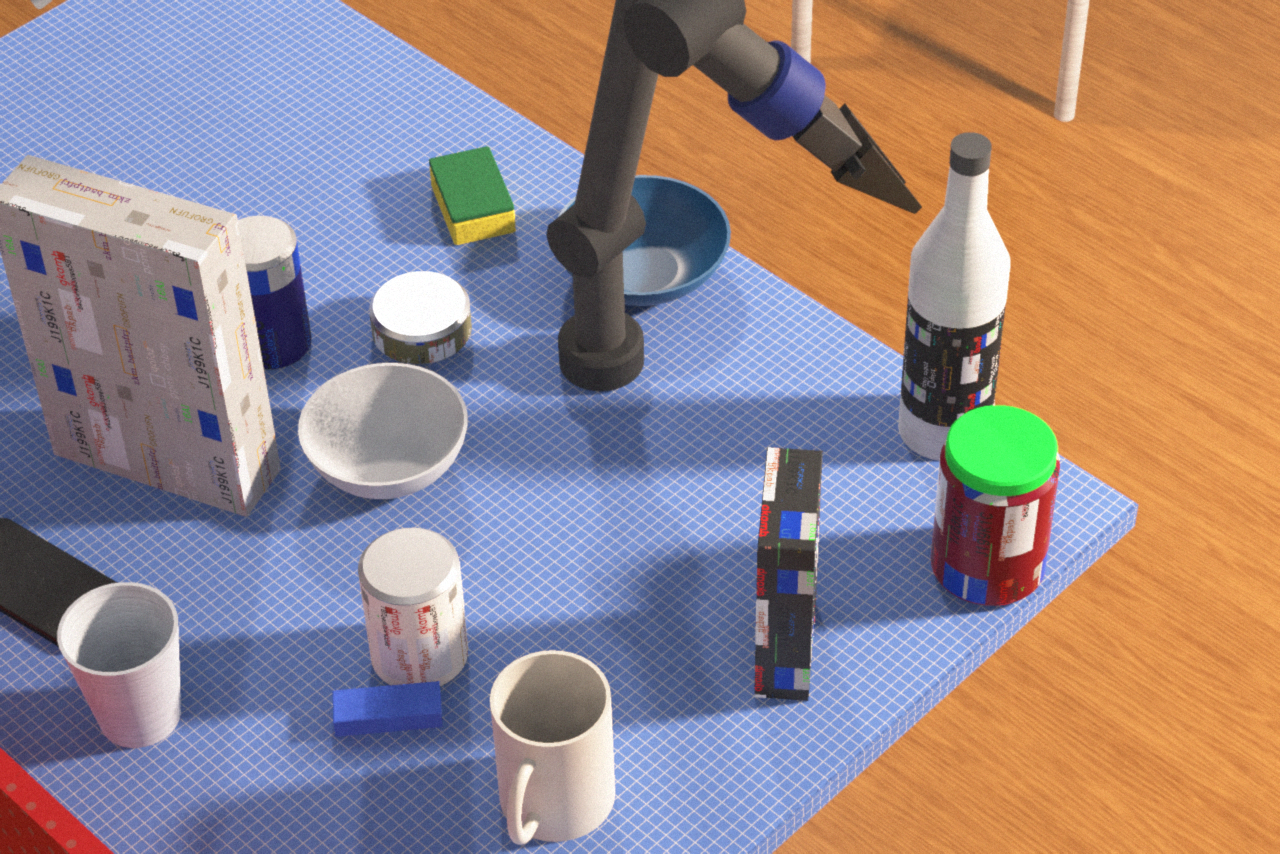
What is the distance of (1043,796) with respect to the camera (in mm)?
2860

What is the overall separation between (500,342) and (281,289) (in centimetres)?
19.7

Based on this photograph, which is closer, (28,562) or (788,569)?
(788,569)

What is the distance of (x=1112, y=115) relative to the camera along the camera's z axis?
3.645 meters

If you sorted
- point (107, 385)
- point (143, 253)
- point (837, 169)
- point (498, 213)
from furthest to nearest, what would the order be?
point (498, 213), point (107, 385), point (143, 253), point (837, 169)

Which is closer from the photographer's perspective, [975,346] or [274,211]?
[975,346]

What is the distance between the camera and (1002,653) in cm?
299.7

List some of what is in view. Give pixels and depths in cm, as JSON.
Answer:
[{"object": "bowl", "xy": [383, 429], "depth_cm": 216.0}, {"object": "cup", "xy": [123, 643], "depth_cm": 195.7}]

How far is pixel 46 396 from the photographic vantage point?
82.67 inches

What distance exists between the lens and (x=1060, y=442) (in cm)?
322.1

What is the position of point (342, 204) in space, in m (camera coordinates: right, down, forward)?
(-0.267, -0.199, 2.360)

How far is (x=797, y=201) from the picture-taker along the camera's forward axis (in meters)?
3.534

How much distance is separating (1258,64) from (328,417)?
200.0 centimetres

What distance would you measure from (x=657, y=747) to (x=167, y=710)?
0.361m

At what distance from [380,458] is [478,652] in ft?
0.714

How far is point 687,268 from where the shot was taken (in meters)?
2.287

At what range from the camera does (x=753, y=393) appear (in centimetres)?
218.8

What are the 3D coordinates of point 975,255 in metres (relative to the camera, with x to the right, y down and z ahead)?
(0.253, -0.129, 1.985)
